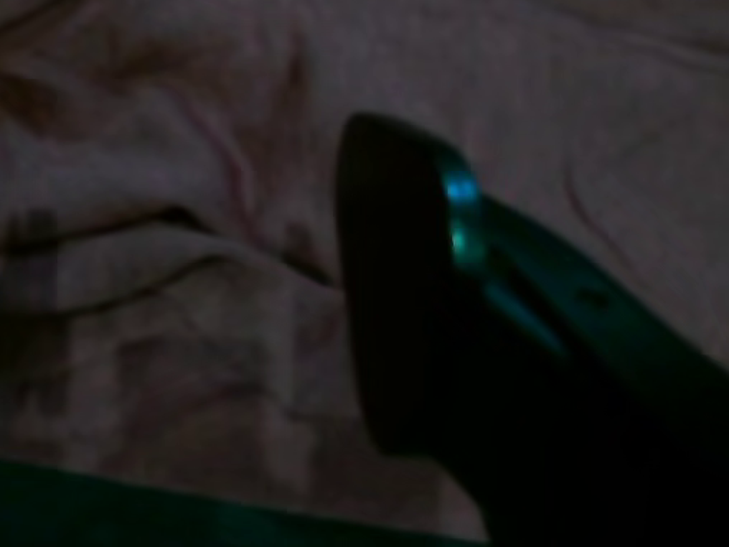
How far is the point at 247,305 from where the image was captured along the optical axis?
190mm

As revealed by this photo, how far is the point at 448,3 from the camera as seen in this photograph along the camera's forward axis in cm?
19.9

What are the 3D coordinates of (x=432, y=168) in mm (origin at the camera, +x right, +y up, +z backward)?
(7, 11, -89)

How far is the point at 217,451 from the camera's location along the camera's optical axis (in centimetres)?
20.1

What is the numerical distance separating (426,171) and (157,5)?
128mm

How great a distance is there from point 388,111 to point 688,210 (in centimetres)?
7.1

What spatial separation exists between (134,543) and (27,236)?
0.297 feet

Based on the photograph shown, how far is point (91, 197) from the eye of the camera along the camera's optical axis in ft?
0.60

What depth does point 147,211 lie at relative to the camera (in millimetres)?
185

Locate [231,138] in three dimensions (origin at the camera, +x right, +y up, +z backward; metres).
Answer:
(-0.033, 0.033, -0.192)

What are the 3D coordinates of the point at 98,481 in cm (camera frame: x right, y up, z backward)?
(-7.2, -5.8, -20.9)

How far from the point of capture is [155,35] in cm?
19.0

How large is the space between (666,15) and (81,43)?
141 millimetres

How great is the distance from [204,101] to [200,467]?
0.09 m

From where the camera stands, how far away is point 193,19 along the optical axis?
19.1 cm

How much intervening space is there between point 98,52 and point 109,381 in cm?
8.6

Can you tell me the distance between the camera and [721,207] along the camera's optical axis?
0.21m

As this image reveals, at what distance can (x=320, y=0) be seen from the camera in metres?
0.20
